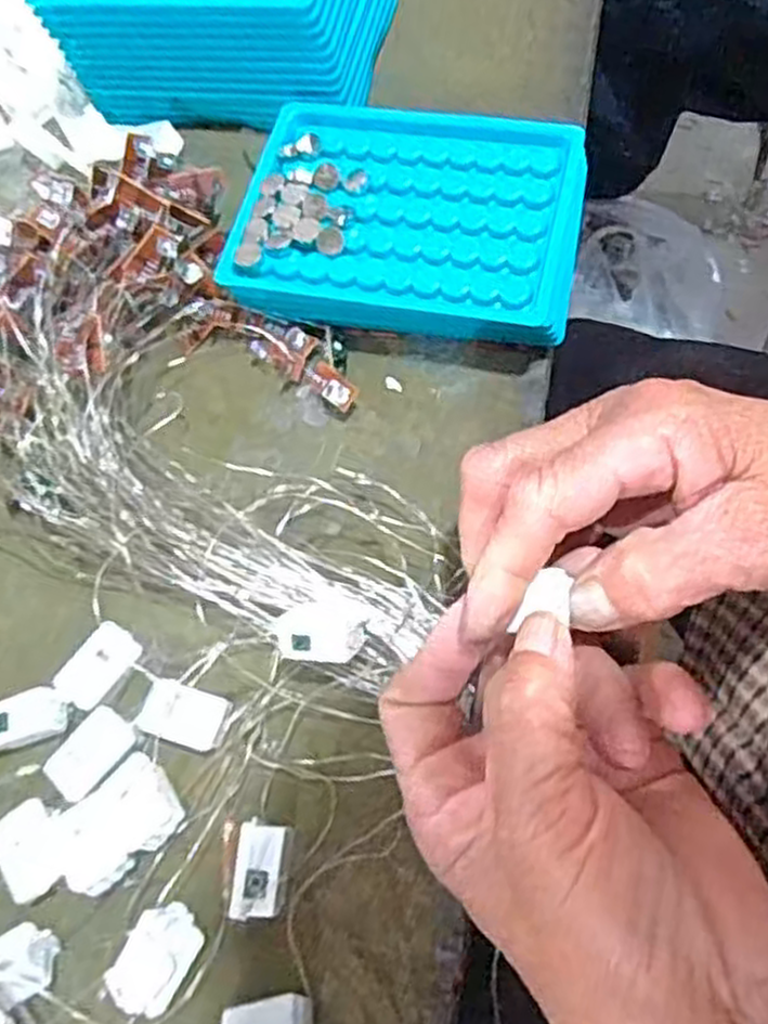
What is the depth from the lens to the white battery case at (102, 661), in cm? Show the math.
Opposite edges: (129, 632), (65, 701)
Actual size across the line of sight ≈ 3.3 cm
Apparent size = √((129 − 65)² + (701 − 632)²) = 94 px
Focal length ≈ 850 px
Depth = focal length × actual size ÷ apparent size = 850 × 3.3 ÷ 94 = 29.8 cm
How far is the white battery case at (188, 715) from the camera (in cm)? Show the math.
Opposite edges: (144, 701), (224, 730)
Actual size across the line of sight ≈ 2.9 cm
Apparent size = √((224 − 144)² + (730 − 701)²) = 85 px
Depth = focal length × actual size ÷ apparent size = 850 × 2.9 ÷ 85 = 29.0 cm
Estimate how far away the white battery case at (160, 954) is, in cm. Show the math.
Opposite edges: (185, 906), (123, 1014)
Actual size across the line of sight ≈ 3.8 cm
Apparent size = √((185 − 123)² + (1014 − 906)²) = 125 px
Depth = focal length × actual size ÷ apparent size = 850 × 3.8 ÷ 125 = 25.8 cm
